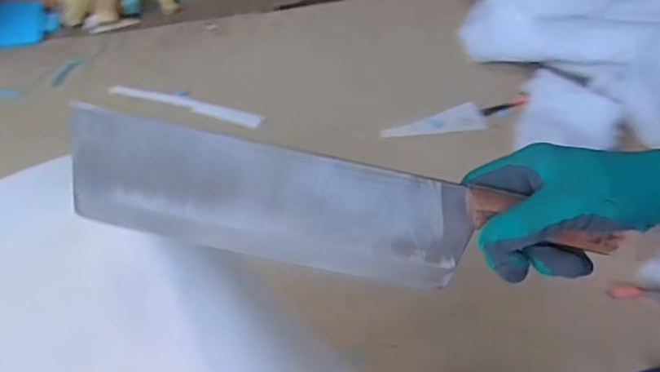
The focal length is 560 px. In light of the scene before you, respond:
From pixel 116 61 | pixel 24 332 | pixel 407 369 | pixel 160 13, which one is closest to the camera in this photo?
pixel 24 332

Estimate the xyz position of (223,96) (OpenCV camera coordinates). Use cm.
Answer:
(-42.6, -35.8, 224.6)

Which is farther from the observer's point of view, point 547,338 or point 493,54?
point 493,54

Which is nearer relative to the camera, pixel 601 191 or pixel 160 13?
pixel 601 191

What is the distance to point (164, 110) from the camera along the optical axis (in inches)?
80.03

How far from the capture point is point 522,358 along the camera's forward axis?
1.511 metres

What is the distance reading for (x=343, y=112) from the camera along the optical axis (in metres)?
2.229

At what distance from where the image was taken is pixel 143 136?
15.45 inches

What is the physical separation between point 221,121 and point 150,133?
1.657m

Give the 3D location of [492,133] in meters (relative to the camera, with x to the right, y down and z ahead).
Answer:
(0.556, -0.180, 1.917)

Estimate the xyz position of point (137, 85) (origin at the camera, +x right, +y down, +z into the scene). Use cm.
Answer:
(-72.3, -37.7, 210.2)

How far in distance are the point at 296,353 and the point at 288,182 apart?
24.8 cm

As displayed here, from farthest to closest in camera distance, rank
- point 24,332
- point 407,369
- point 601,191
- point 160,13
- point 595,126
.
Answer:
point 160,13, point 595,126, point 407,369, point 24,332, point 601,191

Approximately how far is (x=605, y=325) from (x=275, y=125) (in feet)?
4.163

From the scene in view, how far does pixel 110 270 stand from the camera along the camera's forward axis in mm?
568

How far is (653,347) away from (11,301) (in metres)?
1.563

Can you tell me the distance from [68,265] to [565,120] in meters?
1.701

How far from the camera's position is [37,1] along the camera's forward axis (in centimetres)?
250.2

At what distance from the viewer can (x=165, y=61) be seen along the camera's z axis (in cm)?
218.3

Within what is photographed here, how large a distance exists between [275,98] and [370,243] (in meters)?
1.823

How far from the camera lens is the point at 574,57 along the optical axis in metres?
1.907

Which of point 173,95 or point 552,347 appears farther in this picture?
point 173,95

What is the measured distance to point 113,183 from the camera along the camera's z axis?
417mm
